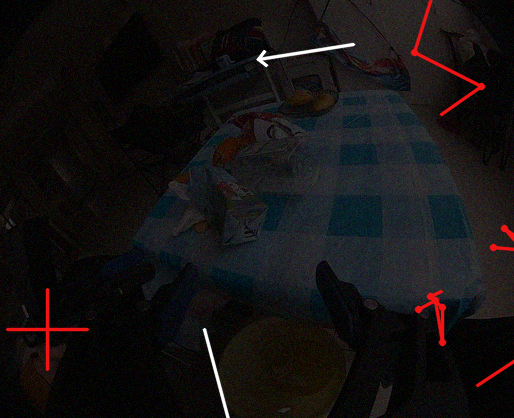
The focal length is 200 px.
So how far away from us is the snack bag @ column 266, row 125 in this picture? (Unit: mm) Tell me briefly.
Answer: Approximately 251 millimetres.
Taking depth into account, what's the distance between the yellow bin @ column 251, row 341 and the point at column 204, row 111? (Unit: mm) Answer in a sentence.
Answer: It comes to 1659 millimetres.
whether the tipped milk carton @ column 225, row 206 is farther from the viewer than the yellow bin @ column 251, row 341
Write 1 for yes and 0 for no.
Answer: 0
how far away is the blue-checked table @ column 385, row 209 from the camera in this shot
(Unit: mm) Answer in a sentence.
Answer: It's 165 millimetres away.
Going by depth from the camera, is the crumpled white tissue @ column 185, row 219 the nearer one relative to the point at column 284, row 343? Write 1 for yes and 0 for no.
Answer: 1
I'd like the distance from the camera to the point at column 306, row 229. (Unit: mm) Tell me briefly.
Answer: Roughly 191 millimetres.
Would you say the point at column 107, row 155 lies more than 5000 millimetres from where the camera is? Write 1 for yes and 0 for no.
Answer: 0
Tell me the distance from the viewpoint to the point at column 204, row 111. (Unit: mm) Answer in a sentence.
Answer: I'd estimate 1471 millimetres.
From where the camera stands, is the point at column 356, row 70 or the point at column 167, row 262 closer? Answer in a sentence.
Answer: The point at column 167, row 262 is closest.
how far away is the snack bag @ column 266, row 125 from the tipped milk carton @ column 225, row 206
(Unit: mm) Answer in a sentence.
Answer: The distance is about 142 millimetres.
